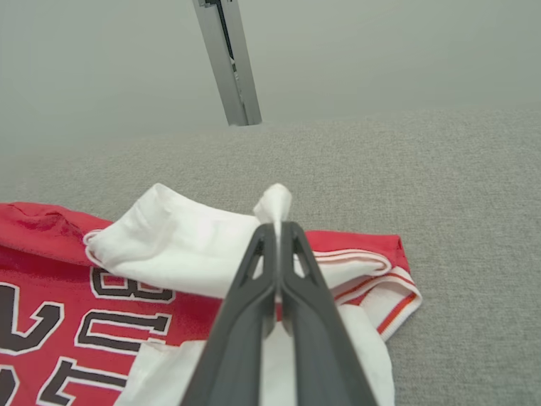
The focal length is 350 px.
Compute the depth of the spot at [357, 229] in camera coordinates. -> 24.0 cm.
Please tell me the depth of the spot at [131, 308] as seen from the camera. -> 21.6 cm.
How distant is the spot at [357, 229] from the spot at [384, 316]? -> 7.4 cm.
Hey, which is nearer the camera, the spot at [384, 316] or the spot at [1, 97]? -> The spot at [384, 316].
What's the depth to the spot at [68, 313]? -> 22.2 cm.
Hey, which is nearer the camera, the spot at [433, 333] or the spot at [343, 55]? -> The spot at [433, 333].
